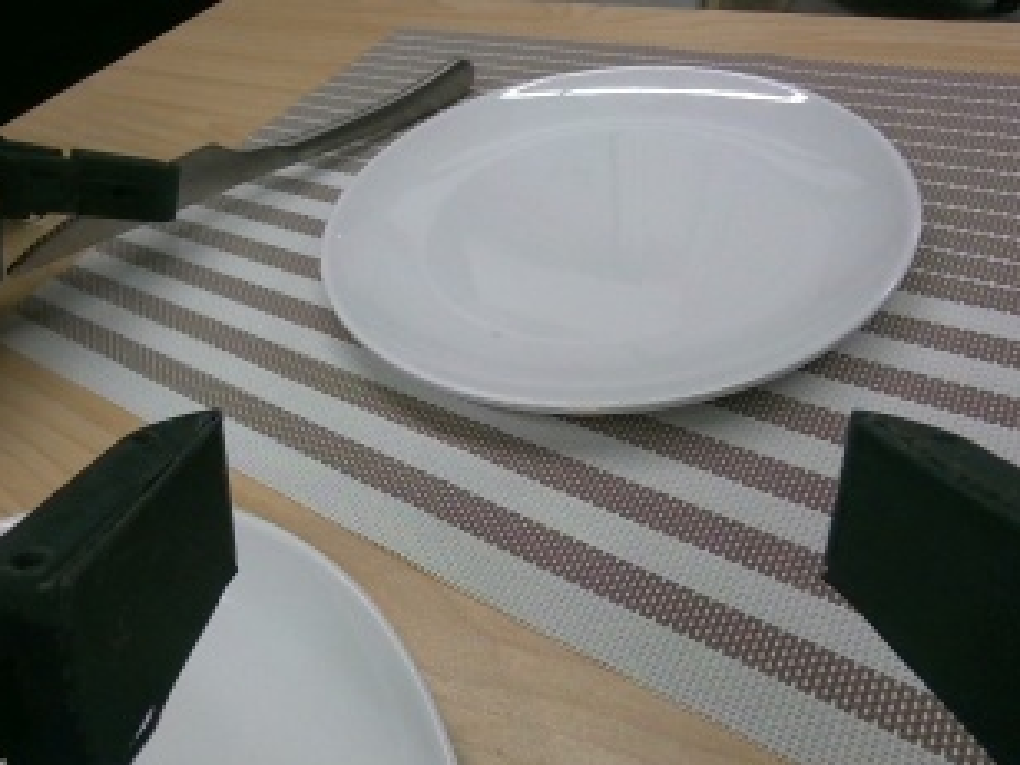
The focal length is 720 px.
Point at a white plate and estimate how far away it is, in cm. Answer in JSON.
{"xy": [617, 240], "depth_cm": 26.0}
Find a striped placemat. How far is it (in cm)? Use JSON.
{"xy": [627, 528], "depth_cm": 18.4}
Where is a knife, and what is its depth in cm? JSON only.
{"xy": [220, 167], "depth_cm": 31.4}
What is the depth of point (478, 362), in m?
0.220
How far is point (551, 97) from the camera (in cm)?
31.8
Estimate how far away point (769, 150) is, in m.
0.273
